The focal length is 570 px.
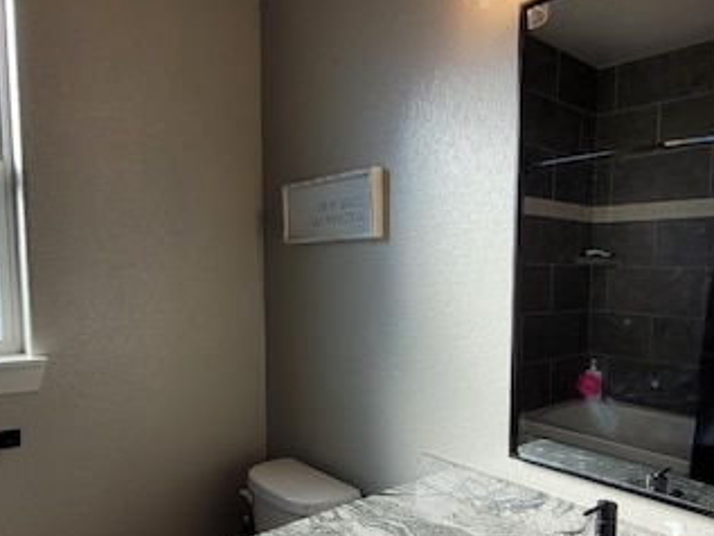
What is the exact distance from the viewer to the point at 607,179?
1194mm

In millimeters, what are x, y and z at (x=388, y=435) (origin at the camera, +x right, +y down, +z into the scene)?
(101, 507, 1649)

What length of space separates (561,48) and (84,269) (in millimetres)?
1485

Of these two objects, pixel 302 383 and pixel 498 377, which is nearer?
pixel 498 377

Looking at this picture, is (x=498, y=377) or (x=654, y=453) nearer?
(x=654, y=453)

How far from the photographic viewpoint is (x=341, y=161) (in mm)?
1816

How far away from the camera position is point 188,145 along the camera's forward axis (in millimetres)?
2028

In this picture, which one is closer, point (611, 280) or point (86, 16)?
point (611, 280)

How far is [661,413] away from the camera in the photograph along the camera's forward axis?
3.58ft

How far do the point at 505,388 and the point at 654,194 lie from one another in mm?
542

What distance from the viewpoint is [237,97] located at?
215 centimetres

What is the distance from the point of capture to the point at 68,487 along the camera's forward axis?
1792 millimetres

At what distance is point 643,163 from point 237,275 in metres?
1.45

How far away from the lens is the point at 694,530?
3.22 ft

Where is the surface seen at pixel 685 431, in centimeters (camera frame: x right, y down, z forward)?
(65, 32, 104)

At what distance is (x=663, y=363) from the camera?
3.57 feet

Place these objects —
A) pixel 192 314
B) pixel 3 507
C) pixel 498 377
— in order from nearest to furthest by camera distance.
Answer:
pixel 498 377 < pixel 3 507 < pixel 192 314

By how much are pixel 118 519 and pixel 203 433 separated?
38 centimetres

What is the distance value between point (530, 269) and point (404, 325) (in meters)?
0.44

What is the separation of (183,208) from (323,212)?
510mm

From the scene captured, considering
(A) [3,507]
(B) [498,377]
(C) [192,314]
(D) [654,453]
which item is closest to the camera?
(D) [654,453]

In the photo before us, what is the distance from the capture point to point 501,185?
1336 mm

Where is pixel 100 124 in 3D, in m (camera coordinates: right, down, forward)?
(-0.78, -0.43, 1.86)
